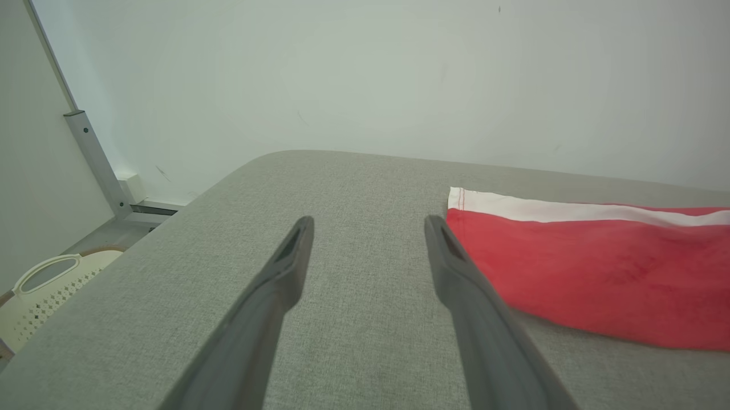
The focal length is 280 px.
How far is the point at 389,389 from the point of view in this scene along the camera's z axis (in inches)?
7.01

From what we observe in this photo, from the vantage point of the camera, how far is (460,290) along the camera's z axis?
0.079m

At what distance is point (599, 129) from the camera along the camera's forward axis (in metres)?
0.563

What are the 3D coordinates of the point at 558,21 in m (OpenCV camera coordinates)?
(0.361, -0.365, 0.490)

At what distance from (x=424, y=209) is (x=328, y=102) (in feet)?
1.416

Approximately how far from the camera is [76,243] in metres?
0.713

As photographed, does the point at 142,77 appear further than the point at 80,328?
Yes

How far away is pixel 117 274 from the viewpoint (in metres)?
0.262

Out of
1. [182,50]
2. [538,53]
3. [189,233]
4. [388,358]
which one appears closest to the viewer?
[388,358]

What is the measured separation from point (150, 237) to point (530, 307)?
39.5cm

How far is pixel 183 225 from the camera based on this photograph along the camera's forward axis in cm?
32.8

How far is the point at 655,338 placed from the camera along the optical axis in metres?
0.184

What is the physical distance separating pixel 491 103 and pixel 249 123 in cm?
57.6

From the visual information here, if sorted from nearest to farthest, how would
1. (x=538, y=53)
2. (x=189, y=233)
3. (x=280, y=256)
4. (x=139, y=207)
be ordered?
(x=280, y=256), (x=189, y=233), (x=538, y=53), (x=139, y=207)

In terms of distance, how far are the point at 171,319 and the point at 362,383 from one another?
0.531 feet

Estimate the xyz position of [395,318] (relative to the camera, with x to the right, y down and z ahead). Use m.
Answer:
(0.024, 0.081, 0.217)

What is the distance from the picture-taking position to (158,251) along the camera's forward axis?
0.946 feet

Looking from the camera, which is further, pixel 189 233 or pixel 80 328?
pixel 189 233

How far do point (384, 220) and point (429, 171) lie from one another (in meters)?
0.156

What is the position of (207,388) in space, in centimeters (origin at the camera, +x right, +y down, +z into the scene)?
(-3.0, 3.3, 5.1)

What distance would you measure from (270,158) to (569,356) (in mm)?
500

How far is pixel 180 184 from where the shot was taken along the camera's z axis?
83.4cm

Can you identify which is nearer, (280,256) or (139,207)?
(280,256)
